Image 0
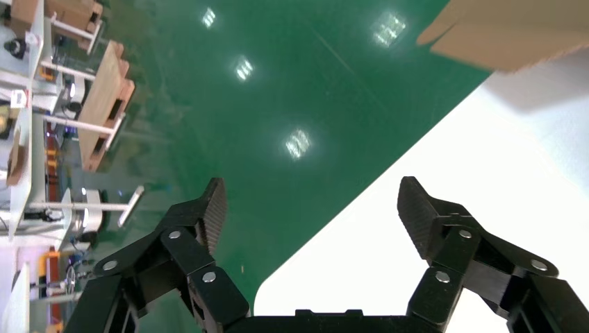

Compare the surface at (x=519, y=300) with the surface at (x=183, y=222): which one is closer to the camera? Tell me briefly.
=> Going with the surface at (x=519, y=300).
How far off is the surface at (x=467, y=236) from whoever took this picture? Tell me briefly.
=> Depth: 10.7cm.
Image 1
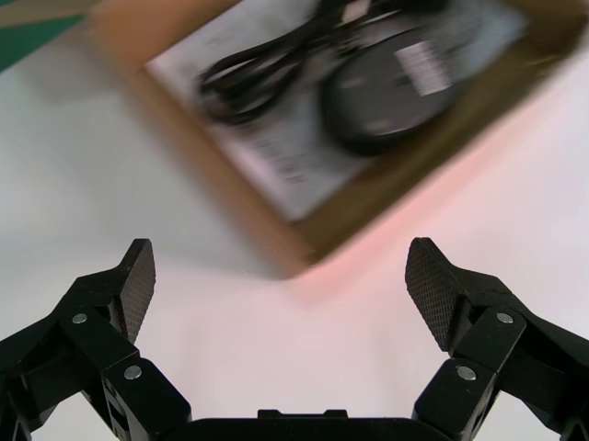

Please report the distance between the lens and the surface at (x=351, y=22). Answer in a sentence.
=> Its depth is about 29.6cm.
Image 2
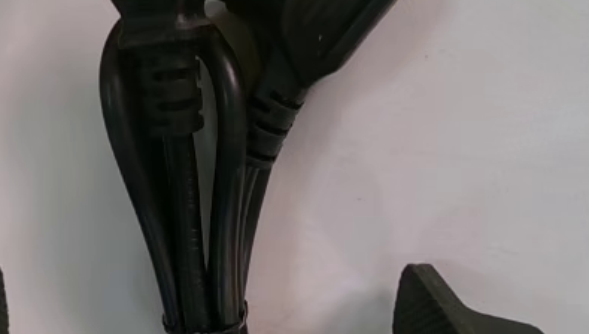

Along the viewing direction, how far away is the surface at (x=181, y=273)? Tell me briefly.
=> 14.4cm, roughly.
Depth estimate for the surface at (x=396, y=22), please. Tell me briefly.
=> Roughly 16.4cm from the viewpoint.
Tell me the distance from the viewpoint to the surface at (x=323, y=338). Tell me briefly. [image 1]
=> Close to 24.4cm.
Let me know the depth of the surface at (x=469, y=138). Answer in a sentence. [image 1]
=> It's roughly 29.1cm from the lens.
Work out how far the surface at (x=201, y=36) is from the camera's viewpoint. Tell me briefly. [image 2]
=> Depth: 13.3cm.
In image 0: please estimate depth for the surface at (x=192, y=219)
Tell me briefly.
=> About 12.2cm.
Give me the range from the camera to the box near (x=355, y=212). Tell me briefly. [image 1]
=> Estimated at 27.4cm.
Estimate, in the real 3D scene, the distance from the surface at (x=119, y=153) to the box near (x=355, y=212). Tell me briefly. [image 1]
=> roughly 16.0cm
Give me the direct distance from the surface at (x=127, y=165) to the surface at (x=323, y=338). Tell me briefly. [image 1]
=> Approximately 16.6cm.
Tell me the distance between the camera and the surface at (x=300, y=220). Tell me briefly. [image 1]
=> 26.9cm or so.
